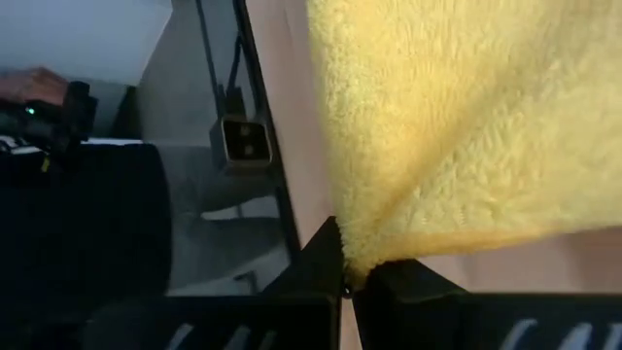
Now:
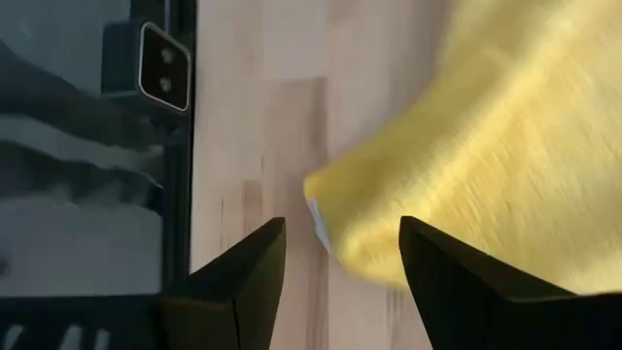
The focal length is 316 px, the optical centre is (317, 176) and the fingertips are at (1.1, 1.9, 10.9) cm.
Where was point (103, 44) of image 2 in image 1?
[210, 141]
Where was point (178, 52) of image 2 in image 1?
[254, 125]
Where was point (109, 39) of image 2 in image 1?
[211, 137]
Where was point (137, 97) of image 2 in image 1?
[229, 166]
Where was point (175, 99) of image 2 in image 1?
[259, 156]
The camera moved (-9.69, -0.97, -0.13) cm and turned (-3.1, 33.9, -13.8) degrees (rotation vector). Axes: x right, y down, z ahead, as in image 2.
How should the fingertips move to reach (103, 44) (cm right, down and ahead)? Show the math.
In image 1: (210, 141)
Lens distortion: small
Corrected for the turn = (210, 141) rotated by (3.1, -33.9, 13.8) degrees = (-72, 30)
Disparity in x = -72 - 103 = -175 px
Pixels from centre = -72 - 317 = -389 px
Depth = (focal length · move right - pixels from centre · move ahead) / disparity = (316 · (-9.69) - (-389) · (-0.13)) / (-175) = (-3062.04 - 50.57) / (-175) = -3112.61 / (-175) = 17.8 cm
Right of the camera ≈ -12.2 cm
Down from the camera ≈ -7.5 cm
Offset = (right, down, depth) - fingertips = (-12.2, -7.5, 17.8) - (1.1, 1.9, 10.9) = (-13.3, -9.4, 6.9) cm
Between the fingers? no
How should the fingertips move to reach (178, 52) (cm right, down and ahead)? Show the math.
In image 1: (254, 125)
Lens distortion: small
Corrected for the turn = (254, 125) rotated by (3.1, -33.9, 13.8) degrees = (25, 37)
Disparity in x = 25 - 178 = -153 px
Pixels from centre = 25 - 317 = -292 px
Depth = (focal length · move right - pixels from centre · move ahead) / disparity = (316 · (-9.69) - (-292) · (-0.13)) / (-153) = (-3062.04 - 37.96) / (-153) = -3100 / (-153) = 20.3 cm
Right of the camera ≈ -9.1 cm
Down from the camera ≈ -8.0 cm
Offset = (right, down, depth) - fingertips = (-9.1, -8.0, 20.3) - (1.1, 1.9, 10.9) = (-10.2, -9.9, 9.4) cm
Between the fingers? no
